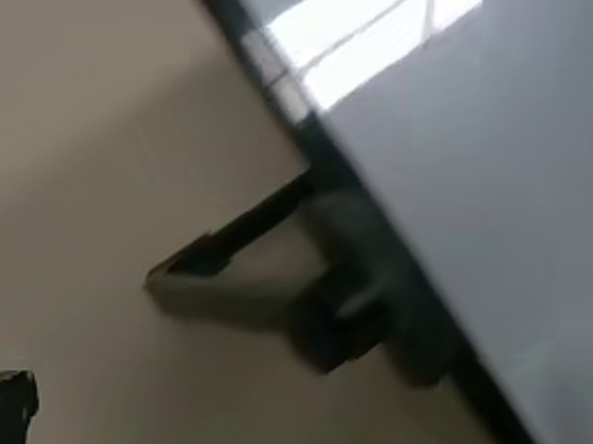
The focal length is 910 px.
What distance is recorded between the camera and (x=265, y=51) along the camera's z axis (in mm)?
134

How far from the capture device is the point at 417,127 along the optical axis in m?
0.138

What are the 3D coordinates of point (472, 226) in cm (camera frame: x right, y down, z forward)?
(2.6, 0.1, 13.8)

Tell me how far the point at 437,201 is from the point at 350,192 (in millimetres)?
14

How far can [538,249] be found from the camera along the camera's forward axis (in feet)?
0.457

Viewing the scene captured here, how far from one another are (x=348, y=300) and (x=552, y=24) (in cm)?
5.8

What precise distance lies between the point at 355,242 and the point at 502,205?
1.04 inches

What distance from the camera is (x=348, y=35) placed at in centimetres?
13.8

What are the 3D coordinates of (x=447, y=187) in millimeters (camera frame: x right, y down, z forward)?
(22, -5, 138)

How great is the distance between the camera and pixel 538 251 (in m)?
0.139

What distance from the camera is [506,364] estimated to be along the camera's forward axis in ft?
0.441

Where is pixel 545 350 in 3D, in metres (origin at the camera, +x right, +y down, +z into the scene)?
(0.037, 0.020, 0.136)

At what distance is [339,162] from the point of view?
0.134m

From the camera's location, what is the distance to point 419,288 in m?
0.130

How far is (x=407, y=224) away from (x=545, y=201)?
0.075 ft

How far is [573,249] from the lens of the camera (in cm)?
14.1
